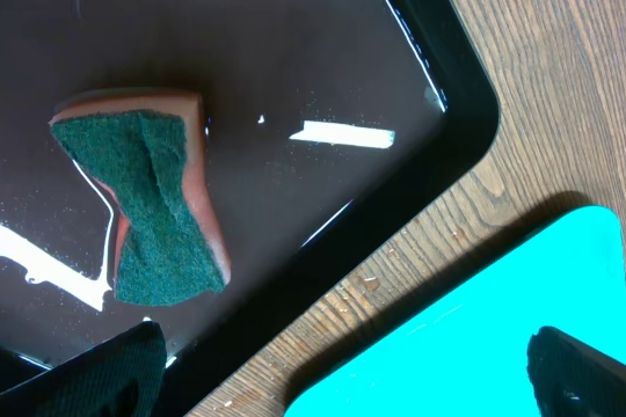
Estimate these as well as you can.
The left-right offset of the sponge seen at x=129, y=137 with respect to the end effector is 3.2 in to the left.
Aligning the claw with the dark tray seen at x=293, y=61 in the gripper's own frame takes 1.0 in to the left and 2.2 in up.
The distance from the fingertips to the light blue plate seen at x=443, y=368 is 9.9 in.
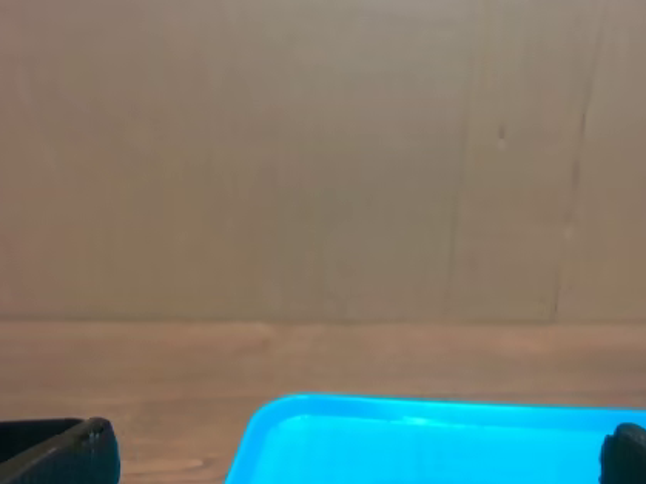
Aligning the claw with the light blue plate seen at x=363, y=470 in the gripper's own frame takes 0.0 in to the right and 9.5 in down.
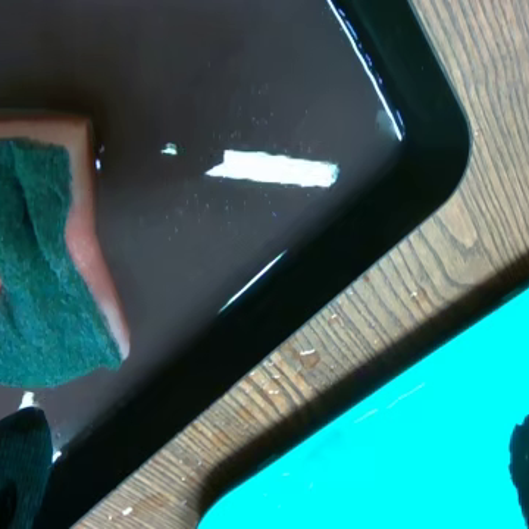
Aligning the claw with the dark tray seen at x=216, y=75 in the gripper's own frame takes 0.9 in to the left and 2.3 in up.
